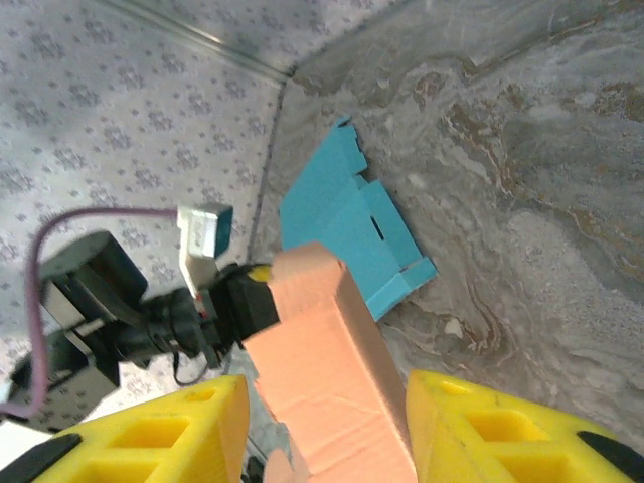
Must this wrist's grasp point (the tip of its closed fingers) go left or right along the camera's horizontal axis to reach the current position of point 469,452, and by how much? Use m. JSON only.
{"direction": "right", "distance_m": 0.021}

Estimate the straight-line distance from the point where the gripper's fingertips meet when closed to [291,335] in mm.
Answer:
70

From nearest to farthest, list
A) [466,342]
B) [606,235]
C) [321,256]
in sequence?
[321,256] < [606,235] < [466,342]

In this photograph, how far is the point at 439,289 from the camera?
417 mm

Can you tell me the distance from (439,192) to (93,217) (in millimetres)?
606

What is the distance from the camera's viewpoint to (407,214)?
47.6 centimetres

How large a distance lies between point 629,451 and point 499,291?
324mm

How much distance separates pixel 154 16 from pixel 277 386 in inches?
31.51

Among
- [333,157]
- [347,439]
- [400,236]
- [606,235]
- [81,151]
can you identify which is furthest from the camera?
[81,151]

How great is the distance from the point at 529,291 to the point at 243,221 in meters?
0.642

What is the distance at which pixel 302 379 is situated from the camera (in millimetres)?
158

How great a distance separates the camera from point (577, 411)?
0.292 meters

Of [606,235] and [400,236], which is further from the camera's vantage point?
[400,236]

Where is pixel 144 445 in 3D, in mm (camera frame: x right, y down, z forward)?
(-33, 38, 72)

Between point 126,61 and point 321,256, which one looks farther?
point 126,61

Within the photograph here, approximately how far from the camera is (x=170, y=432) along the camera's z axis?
0.073 m

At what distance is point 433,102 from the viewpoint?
474 mm

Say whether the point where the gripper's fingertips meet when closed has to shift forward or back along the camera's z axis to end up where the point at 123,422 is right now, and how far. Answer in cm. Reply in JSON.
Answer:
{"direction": "back", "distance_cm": 2.5}

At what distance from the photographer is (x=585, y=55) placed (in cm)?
33.5

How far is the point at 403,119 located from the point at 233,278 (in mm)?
318

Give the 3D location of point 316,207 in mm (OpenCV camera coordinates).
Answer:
(-11, -52, 599)

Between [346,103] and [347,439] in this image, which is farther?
[346,103]

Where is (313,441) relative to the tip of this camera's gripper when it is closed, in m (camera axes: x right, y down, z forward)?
(-0.005, 0.044, 0.062)

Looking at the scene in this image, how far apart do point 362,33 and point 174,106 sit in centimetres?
38.9

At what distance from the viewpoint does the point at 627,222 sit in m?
0.287

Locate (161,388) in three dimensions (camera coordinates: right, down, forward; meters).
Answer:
(-0.327, 0.297, 0.789)

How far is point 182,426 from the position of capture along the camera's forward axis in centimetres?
7.0
